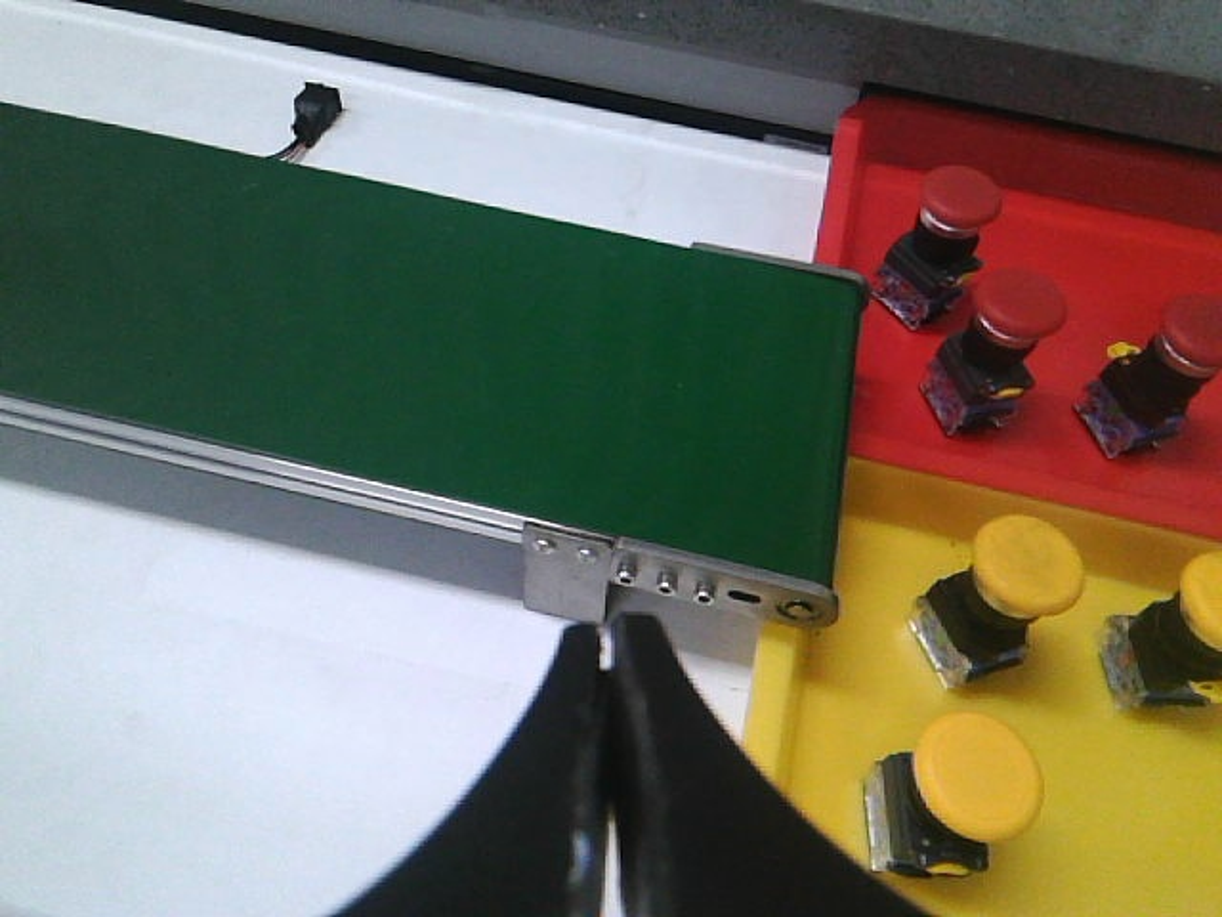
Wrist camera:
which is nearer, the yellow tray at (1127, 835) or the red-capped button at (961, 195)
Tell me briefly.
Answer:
The yellow tray is in front.
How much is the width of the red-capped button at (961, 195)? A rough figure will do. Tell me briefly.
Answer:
Somewhere near 3 cm.
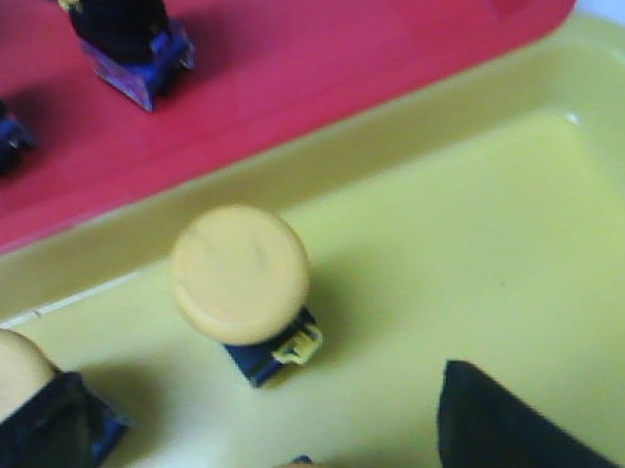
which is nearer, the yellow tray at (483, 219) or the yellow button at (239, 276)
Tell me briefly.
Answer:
The yellow button is in front.
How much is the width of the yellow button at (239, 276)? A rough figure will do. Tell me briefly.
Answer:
Somewhere near 4 cm.
